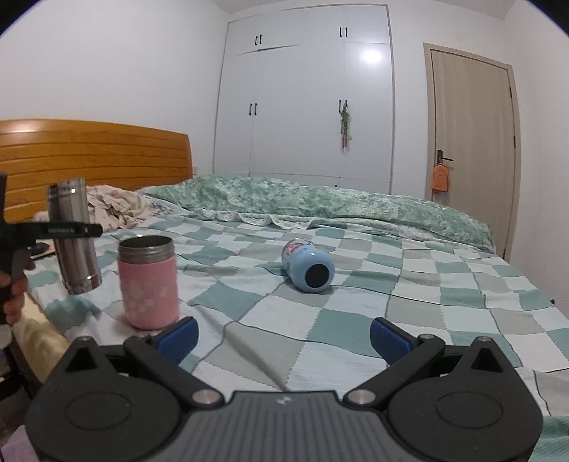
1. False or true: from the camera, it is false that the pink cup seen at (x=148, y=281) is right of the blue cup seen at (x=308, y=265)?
True.
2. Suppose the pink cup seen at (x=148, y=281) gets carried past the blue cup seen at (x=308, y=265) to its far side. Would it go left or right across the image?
Right.
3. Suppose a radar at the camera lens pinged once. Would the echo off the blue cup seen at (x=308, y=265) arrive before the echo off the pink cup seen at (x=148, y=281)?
No.
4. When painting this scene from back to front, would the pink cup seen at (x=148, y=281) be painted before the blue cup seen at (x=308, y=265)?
No.
